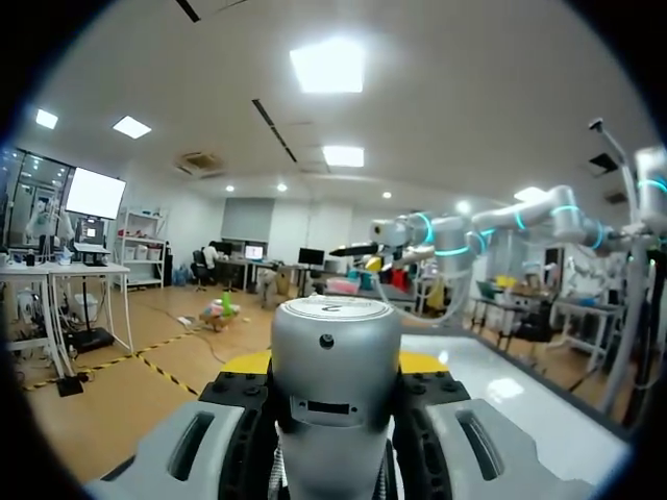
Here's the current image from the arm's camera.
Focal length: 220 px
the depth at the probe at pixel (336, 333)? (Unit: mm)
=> 66 millimetres
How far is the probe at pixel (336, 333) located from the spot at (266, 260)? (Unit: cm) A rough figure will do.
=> 513 centimetres
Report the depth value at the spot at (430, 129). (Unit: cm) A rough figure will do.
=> 218 centimetres
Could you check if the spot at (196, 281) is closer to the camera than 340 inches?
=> Yes
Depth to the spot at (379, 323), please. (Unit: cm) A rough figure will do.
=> 7 centimetres
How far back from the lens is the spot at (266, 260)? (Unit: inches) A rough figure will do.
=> 194 inches
